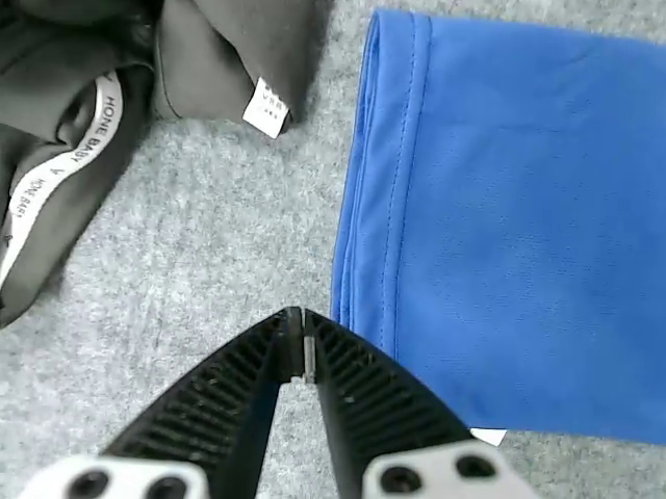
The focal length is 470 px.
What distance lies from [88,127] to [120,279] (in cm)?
6.6

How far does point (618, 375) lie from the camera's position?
0.19 m

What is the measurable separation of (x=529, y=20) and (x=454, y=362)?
0.13 m

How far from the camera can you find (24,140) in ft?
0.56

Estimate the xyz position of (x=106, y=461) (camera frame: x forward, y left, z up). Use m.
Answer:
(0.075, 0.034, -0.034)

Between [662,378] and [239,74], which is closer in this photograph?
[239,74]

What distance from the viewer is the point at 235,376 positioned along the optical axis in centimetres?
10.0

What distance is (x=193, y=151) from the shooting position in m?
0.18

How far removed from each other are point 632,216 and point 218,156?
16.2 centimetres

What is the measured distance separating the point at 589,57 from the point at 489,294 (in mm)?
94

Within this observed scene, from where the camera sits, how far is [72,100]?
0.15 m

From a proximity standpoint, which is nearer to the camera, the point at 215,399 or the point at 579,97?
the point at 215,399

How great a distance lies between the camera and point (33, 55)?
0.469 ft

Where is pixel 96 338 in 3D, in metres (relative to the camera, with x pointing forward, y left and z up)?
(0.198, 0.094, -0.039)

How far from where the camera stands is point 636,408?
0.19 m

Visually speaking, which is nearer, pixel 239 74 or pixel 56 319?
pixel 239 74

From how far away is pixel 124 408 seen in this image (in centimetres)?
20.3
